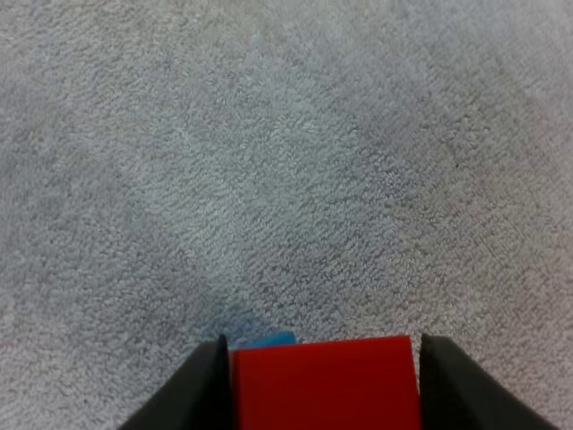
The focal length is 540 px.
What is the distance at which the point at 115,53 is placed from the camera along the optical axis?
8.57 inches

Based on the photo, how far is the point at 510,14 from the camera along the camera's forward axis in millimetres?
246

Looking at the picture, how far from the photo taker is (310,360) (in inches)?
4.09

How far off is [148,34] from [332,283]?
12.4 cm

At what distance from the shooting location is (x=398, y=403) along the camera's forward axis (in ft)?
0.330

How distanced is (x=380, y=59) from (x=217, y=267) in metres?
0.112

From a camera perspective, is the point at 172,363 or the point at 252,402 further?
the point at 172,363

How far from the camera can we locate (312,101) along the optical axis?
0.226m

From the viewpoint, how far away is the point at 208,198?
8.35 inches

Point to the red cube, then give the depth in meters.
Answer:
[325, 382], 0.102 meters

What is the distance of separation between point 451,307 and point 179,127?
0.424 feet

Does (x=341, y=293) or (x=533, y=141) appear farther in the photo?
(x=533, y=141)

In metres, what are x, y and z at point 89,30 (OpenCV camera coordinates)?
(-0.081, -0.077, 0.218)

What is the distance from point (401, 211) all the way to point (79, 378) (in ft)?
0.448

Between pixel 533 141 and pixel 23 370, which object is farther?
pixel 533 141

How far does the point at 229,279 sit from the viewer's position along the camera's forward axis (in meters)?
0.208

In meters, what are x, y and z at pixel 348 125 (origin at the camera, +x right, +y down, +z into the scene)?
(0.023, -0.040, 0.226)

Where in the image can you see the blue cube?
(262, 340)

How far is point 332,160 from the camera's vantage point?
222 mm
